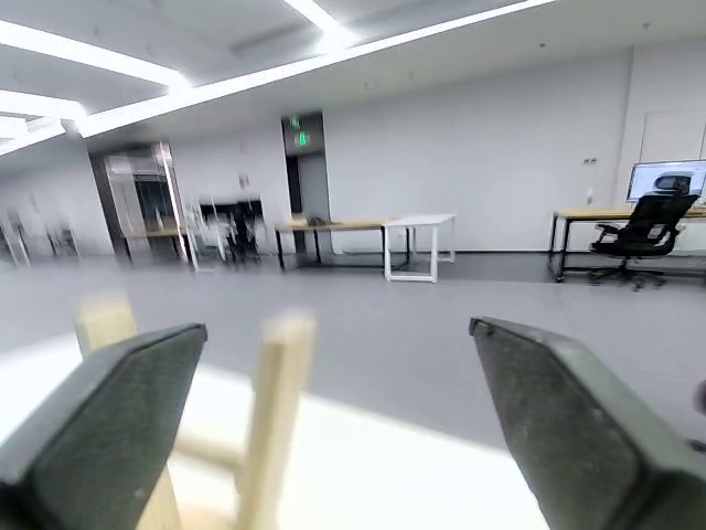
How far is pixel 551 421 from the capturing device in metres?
0.066

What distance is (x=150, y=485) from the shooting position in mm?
72

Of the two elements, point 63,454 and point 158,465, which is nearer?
point 63,454

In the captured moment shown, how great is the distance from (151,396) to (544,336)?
0.086 m

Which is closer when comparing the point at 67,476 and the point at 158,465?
the point at 67,476

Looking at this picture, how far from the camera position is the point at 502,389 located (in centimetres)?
8.3

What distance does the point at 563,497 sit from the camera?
6.2cm

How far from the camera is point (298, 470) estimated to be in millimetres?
352

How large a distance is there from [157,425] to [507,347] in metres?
0.083

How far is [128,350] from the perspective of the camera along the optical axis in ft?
0.225

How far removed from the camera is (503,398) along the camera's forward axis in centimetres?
8.2

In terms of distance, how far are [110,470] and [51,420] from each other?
0.015 meters

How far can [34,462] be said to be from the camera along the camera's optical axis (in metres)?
0.046

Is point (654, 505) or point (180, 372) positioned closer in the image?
point (654, 505)

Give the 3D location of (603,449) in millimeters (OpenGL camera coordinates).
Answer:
(41, -26, -54)

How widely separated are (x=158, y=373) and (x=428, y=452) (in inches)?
13.61

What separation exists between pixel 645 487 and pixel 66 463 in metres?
0.086

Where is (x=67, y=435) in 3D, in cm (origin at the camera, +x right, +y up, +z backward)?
(-4.4, -2.3, -5.2)

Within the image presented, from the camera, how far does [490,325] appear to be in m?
0.090

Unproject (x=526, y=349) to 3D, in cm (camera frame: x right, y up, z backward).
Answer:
(3.9, -1.3, -7.3)
